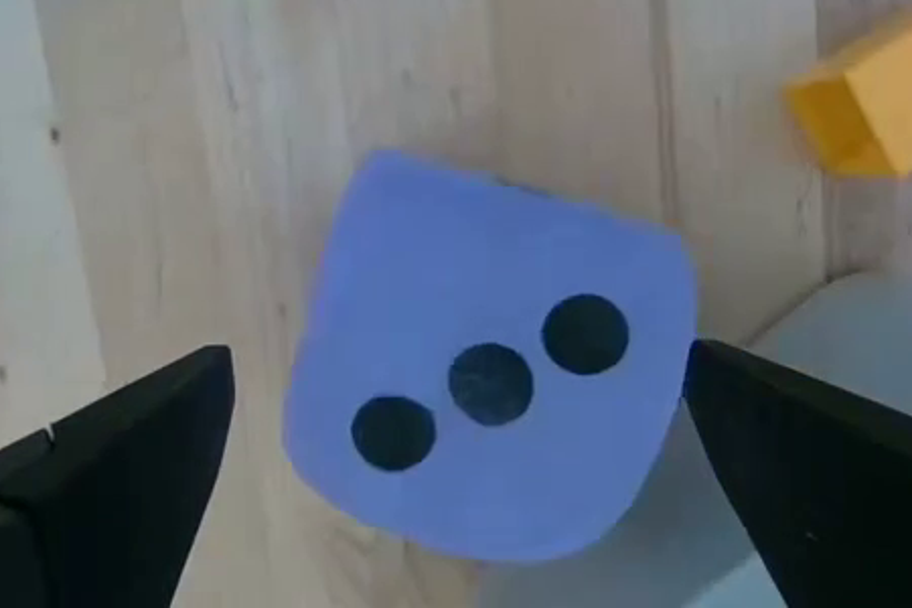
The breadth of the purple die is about 0.074 m.
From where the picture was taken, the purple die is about 0.130 m away.
